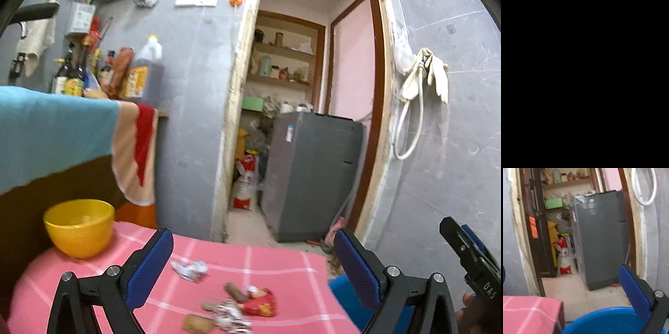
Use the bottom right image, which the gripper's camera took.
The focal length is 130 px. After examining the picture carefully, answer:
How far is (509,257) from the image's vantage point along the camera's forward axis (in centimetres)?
68.7

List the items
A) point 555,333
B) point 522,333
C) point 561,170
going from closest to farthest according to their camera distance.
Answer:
1. point 522,333
2. point 555,333
3. point 561,170

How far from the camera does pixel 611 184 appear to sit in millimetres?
1448

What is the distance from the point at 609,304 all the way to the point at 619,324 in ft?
2.136

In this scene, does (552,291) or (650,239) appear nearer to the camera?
(650,239)

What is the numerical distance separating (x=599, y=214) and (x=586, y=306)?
0.766 meters

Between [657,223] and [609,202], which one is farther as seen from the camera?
[609,202]

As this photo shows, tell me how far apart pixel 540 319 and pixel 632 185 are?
64.6 centimetres

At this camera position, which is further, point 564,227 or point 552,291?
point 564,227

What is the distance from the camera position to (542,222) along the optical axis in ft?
4.714

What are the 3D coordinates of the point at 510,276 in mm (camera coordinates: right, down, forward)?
(-460, 179, 715)

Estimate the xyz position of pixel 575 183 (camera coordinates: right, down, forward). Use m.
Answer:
(-0.126, -1.018, 1.829)

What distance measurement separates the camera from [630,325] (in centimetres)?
35.6

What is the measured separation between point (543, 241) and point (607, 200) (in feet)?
2.864

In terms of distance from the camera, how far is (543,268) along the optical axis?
158.0 centimetres

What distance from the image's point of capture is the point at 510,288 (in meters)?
0.734

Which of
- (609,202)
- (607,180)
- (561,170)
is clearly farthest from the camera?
(561,170)

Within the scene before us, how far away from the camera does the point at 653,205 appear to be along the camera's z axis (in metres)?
0.711

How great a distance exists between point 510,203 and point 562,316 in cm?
63.2

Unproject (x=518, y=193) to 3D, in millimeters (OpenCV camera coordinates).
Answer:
(-381, -327, 634)

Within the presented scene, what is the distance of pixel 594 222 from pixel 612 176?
2.306 ft

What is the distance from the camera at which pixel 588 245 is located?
3.636 ft

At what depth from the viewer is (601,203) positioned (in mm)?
1051
